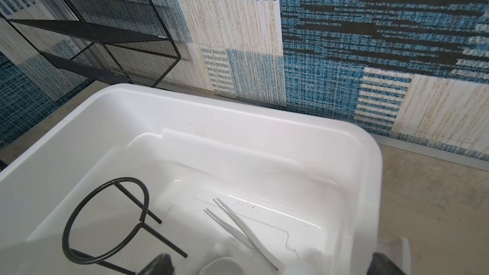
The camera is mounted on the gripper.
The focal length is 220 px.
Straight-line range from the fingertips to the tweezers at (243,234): 22.9 cm.
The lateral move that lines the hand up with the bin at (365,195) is 6.5 cm to the right.
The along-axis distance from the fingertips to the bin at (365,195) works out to 5.3 cm.
